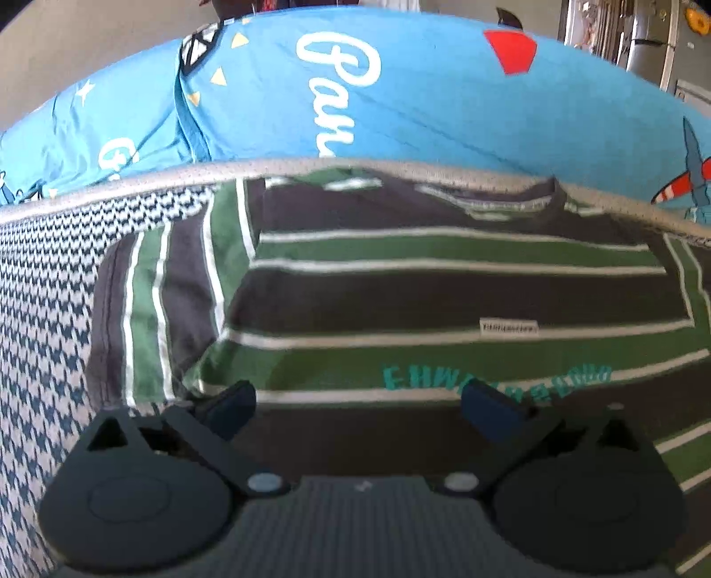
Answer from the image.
### How far does the camera sit from the surface at (x=431, y=323)? Measure in inches.
7.2 inches.

### Is the surface at (x=342, y=53) nearer the camera than the surface at (x=293, y=413), or is it the reverse?
The surface at (x=293, y=413).

### Measure the surface at (x=342, y=53) to the surface at (x=365, y=57), straight line. Measure in inches.
0.9 inches.

### Camera-to-surface at (x=314, y=211) range? Measure in inches.
9.2 inches.

### Estimate the distance from the camera to the surface at (x=365, y=57). Measure in inches.
9.9 inches.

### What is the depth value of the surface at (x=438, y=174)? Measure in inches.
11.4 inches.

### What's the camera depth reading for the surface at (x=535, y=64)? Measure in inches.
9.2 inches.

